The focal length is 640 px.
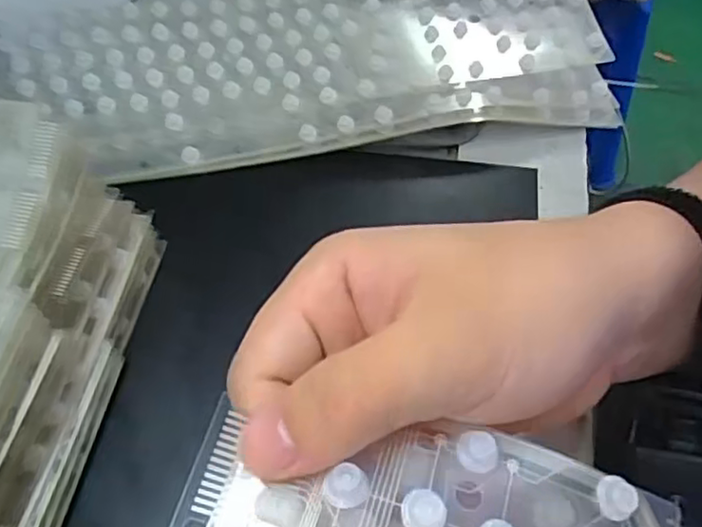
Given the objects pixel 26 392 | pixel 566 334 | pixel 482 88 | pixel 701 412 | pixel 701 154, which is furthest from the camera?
pixel 701 154

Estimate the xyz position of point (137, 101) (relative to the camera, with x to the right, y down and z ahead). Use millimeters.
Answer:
(-134, -102, 402)

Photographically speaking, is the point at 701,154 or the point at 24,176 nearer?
the point at 24,176

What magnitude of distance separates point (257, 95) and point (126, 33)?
10.4 centimetres

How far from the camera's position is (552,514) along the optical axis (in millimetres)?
163

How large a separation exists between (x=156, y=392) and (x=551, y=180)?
0.829 feet

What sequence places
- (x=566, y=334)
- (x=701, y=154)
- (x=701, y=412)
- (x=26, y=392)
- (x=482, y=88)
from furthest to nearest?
(x=701, y=154) > (x=482, y=88) > (x=26, y=392) > (x=701, y=412) > (x=566, y=334)

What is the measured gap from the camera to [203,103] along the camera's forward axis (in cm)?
40.2

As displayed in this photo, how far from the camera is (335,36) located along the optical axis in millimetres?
423

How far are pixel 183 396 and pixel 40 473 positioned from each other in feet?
0.224

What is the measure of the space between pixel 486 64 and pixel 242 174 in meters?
0.167

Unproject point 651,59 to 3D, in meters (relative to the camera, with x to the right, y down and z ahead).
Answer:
(0.987, -0.671, 2.036)

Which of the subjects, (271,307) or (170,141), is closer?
(271,307)

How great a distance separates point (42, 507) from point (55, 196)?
12.7cm

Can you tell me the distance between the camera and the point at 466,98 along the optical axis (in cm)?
38.2

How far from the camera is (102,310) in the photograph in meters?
0.316

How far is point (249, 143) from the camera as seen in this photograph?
391 mm

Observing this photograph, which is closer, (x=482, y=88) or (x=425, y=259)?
(x=425, y=259)

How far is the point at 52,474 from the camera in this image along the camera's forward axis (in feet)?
0.897

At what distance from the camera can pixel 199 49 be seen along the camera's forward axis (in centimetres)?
42.1

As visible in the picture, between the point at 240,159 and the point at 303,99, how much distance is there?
5.4cm

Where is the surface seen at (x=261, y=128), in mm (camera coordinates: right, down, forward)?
(-55, -83, 394)

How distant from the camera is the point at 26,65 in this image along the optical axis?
1.346ft
